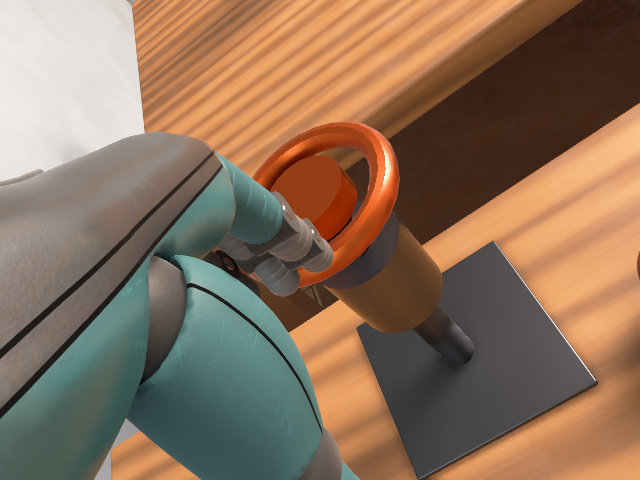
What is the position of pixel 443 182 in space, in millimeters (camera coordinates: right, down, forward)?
(268, -125, 1218)

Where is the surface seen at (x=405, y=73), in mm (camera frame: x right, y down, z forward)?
(112, -218, 735)

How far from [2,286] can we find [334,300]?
1.16m

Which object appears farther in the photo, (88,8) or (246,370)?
(88,8)

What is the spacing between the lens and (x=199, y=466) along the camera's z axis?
9.6cm

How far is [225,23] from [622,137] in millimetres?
842

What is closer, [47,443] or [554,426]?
[47,443]

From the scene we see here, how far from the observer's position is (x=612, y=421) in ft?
1.33

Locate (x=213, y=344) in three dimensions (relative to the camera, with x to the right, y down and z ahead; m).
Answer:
(-0.017, 0.016, 0.088)

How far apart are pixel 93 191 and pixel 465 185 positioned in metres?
1.15

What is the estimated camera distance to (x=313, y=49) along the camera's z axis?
892 millimetres

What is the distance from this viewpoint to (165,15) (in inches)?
52.76

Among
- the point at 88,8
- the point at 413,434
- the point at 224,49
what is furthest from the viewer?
the point at 88,8

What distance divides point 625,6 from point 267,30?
77.6cm

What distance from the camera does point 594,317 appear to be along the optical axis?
44.8 centimetres

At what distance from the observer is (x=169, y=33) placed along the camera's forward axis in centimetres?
126.6

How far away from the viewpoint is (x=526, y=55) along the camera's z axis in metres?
1.28

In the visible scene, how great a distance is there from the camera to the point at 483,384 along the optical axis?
1.518 ft

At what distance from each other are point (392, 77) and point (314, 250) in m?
0.60

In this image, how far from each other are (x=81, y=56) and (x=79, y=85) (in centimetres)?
24.6

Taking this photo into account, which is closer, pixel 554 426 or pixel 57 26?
pixel 554 426

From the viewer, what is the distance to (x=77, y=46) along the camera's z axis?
2.26 meters

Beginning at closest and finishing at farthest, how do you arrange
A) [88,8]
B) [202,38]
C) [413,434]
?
[413,434] < [202,38] < [88,8]
